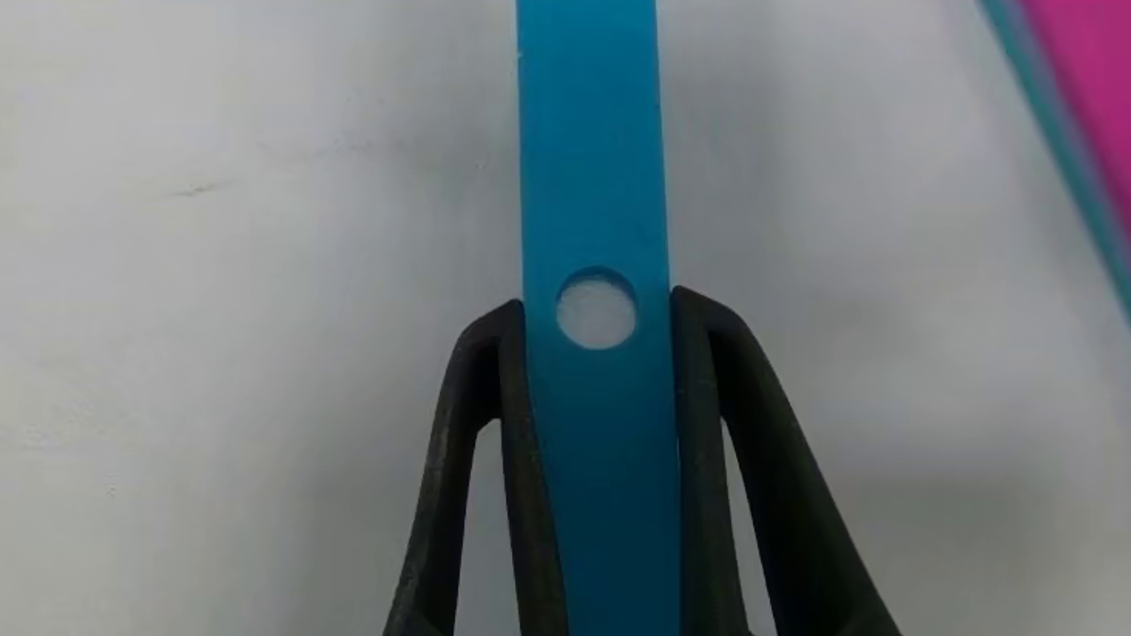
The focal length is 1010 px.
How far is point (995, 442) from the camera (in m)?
0.141
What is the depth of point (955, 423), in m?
0.142
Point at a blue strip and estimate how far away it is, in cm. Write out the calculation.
Position in the image: (591, 195)
Edge pixels: (526, 345), (670, 338)
Apparent size = √((670 - 526)² + (345 - 338)²) = 144 px
Real size ≈ 1.8 cm
Depth = focal length · real size / apparent size = 1010 · 1.8 / 144 = 12.6 cm
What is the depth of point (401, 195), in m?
0.151
